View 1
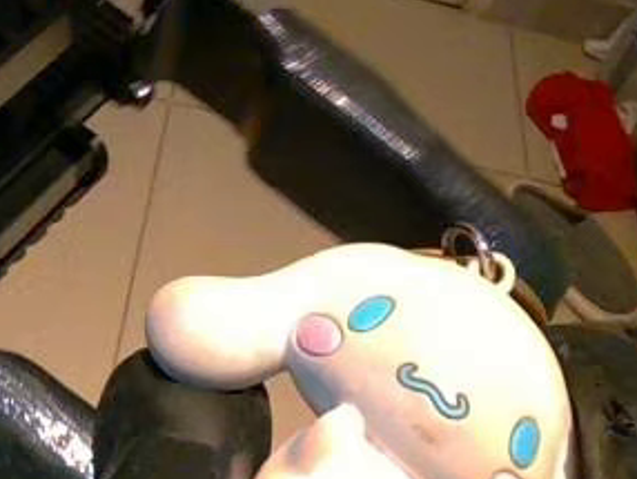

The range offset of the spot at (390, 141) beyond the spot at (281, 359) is 4 cm.
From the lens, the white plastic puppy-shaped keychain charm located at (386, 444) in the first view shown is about 8 cm away.
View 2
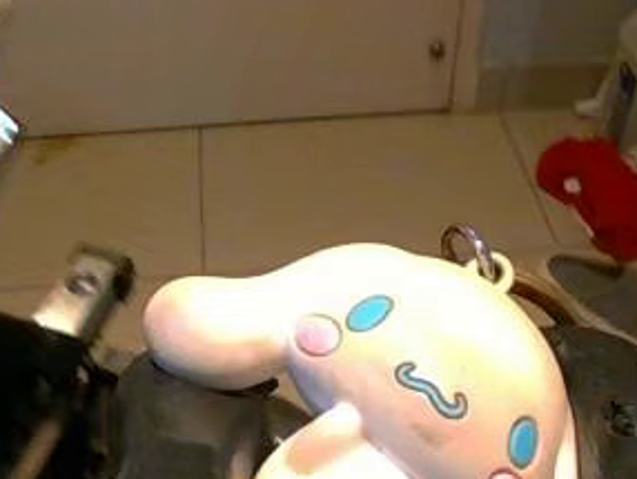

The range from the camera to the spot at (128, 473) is 7 cm.
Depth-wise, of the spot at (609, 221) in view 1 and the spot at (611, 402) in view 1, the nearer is the spot at (611, 402) in view 1.
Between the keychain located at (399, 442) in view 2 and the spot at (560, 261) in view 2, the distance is 113 cm.
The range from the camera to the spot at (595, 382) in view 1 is 8 cm.
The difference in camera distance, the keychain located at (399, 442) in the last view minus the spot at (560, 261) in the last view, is -109 cm.
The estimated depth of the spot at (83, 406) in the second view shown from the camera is 16 cm.
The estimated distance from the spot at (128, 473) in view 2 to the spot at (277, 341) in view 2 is 2 cm.
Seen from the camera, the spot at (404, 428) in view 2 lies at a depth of 8 cm.
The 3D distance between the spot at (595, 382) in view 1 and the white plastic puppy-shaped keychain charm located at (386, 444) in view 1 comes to 2 cm.
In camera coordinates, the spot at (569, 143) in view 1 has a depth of 120 cm.
